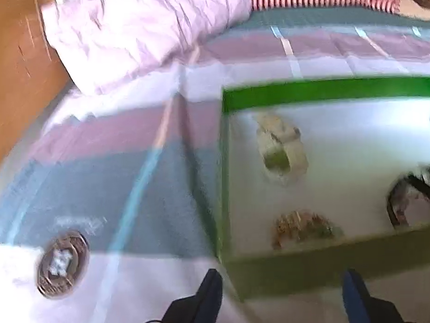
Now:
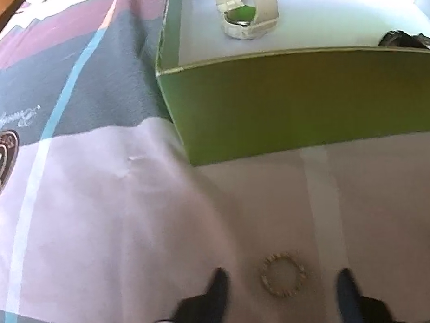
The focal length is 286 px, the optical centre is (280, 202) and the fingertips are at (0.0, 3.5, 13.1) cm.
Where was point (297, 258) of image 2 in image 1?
out of view
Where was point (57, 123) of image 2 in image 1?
[124, 242]
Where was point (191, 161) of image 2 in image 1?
[239, 296]
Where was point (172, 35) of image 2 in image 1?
[225, 199]
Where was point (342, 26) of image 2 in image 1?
[363, 165]
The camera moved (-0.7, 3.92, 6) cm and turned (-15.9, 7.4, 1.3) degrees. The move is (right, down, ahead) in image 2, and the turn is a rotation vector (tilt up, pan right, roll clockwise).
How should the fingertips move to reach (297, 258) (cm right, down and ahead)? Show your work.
Same point in image 1: out of view, so can't triangulate
Depth ≈ 14.0 cm
Right of the camera = (x - centre x) × depth / focal length = (297 - 280) × 14.0 / 286 = 0.8 cm
Down from the camera = (y - centre y) × depth / focal length = (258 - 202) × 14.0 / 286 = 2.7 cm
Offset = (right, down, depth) - fingertips = (0.8, 2.7, 14.0) - (0.0, 3.5, 13.1) = (0.8, -0.8, 0.9) cm
Between the fingers? maybe
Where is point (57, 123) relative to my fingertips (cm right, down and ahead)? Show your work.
Same point in image 1: (124, 242)
Lens distortion: too large to triangulate
Depth ≈ 16.9 cm
Right of the camera ≈ -17.7 cm
Down from the camera ≈ -6.3 cm
Offset = (right, down, depth) - fingertips = (-17.7, -6.3, 16.9) - (0.0, 3.5, 13.1) = (-17.7, -9.8, 3.8) cm
Between the fingers? no
